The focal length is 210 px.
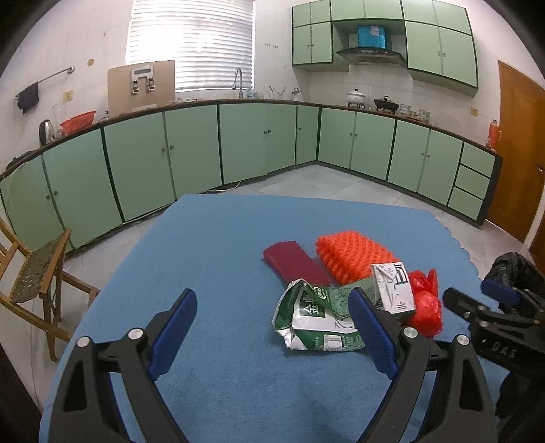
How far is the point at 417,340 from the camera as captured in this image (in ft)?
0.197

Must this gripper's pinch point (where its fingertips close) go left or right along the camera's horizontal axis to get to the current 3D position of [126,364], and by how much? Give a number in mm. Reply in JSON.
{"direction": "left", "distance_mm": 50}

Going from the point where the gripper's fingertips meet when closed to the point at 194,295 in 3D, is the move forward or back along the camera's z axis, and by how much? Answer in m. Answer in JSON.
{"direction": "back", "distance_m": 0.026}

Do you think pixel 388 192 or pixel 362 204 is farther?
pixel 388 192

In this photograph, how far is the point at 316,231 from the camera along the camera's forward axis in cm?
31.7

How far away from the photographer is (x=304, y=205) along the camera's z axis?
0.391m

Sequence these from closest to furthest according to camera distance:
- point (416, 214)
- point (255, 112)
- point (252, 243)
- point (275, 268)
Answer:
point (275, 268), point (252, 243), point (416, 214), point (255, 112)

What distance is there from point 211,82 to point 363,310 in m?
2.219

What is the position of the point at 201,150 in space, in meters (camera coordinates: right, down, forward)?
(-0.526, -0.599, 1.394)

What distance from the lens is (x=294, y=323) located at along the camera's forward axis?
0.545 feet

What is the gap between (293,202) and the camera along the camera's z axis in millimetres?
400

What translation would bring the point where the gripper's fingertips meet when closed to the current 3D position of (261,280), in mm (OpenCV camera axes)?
(-12, 20, 103)

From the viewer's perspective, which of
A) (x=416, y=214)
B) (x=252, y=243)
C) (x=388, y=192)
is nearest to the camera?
(x=252, y=243)

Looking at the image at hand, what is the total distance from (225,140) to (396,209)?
144.0cm

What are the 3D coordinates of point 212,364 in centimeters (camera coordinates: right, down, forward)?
(-5.1, 11.2, 14.7)

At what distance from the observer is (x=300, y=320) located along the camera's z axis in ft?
0.553

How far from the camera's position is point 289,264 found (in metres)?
0.238

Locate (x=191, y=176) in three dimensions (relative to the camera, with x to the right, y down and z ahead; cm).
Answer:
(-60.6, -41.2, 143.1)

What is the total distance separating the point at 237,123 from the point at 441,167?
185.7 cm

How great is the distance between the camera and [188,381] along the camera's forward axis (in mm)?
130

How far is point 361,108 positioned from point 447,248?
90.12 inches

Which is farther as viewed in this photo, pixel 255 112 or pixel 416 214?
pixel 255 112

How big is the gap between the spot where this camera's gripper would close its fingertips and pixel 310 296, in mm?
64

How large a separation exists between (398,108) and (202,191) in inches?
83.01

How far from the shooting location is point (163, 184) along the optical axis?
1.294 m

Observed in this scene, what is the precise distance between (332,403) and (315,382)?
25mm
